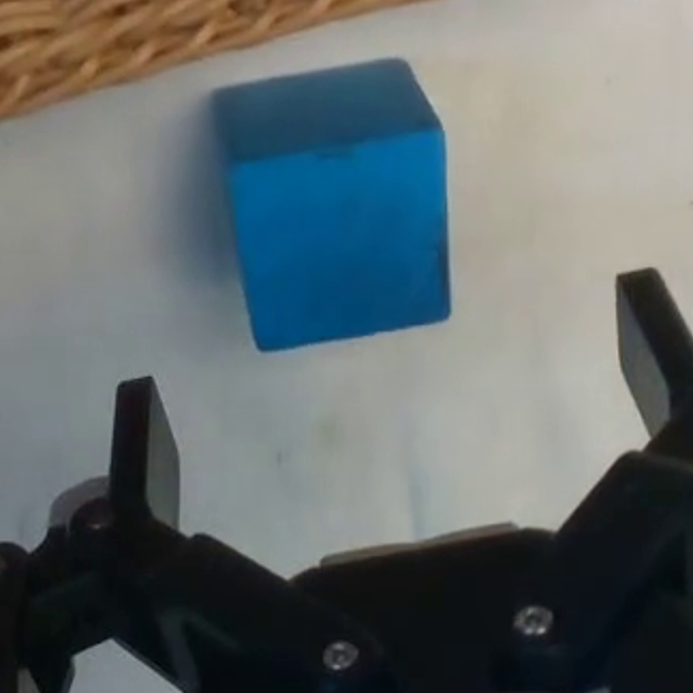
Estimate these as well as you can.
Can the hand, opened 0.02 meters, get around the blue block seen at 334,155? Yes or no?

No

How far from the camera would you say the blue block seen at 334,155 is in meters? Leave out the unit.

0.288

